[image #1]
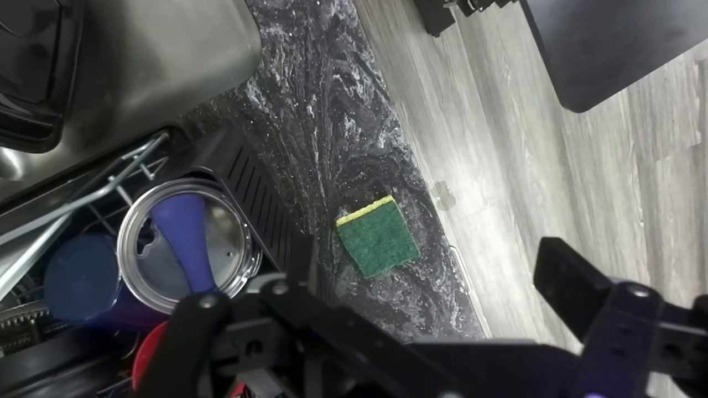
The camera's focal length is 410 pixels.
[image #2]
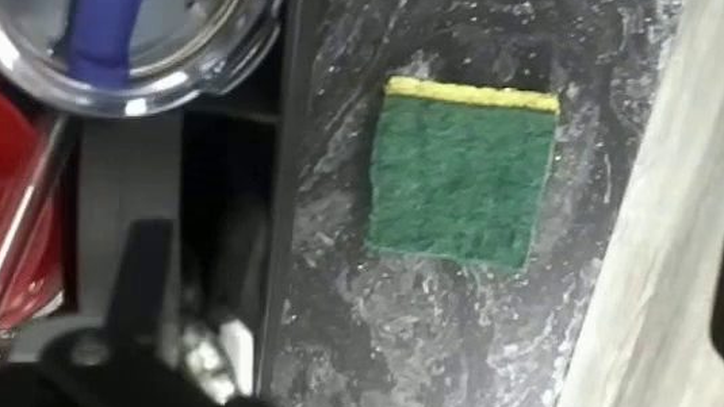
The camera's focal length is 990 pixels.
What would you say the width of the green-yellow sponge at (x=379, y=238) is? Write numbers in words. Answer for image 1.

seventy-four millimetres

